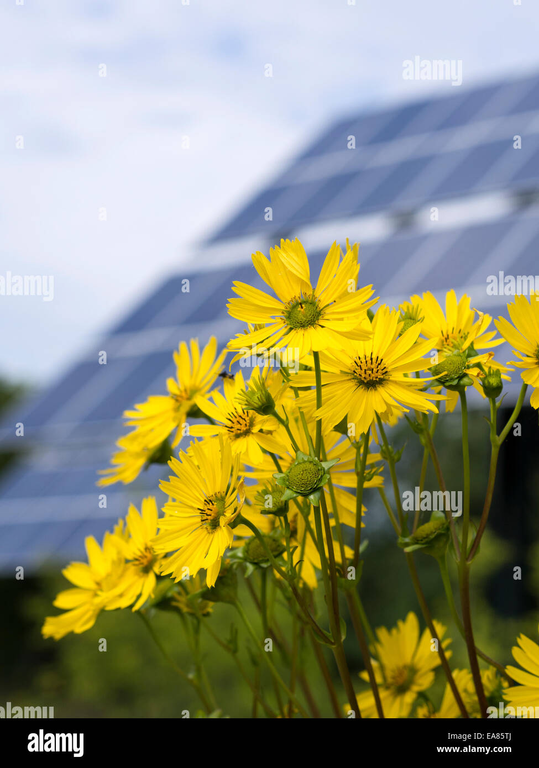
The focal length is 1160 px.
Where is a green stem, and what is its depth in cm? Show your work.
Position in the image: (465, 565)
Opposite edges: (460, 392), (481, 715)
Apparent span = √((481 − 460)² + (715 − 392)²) = 324 px
Real span ≈ 17.4 cm
Distance from the camera = focal length × real span / apparent span = 1160 × 17.4 / 324 = 62.3 cm
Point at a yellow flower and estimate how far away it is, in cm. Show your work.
Position in the image: (373, 375)
Opposite edges: (314, 414), (431, 342)
Apparent span = √((431 − 314)² + (414 − 342)²) = 137 px
Real span ≈ 7.2 cm
Distance from the camera = focal length × real span / apparent span = 1160 × 7.2 / 137 = 61.0 cm
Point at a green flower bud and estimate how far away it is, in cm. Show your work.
Position in the image: (304, 478)
Opposite edges: (281, 496), (336, 458)
Apparent span = √((336 − 281)² + (496 − 458)²) = 67 px
Real span ≈ 3.3 cm
Distance from the camera = focal length × real span / apparent span = 1160 × 3.3 / 67 = 57.1 cm
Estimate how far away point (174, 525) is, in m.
0.610
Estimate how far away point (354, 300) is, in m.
0.595
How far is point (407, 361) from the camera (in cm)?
60.5
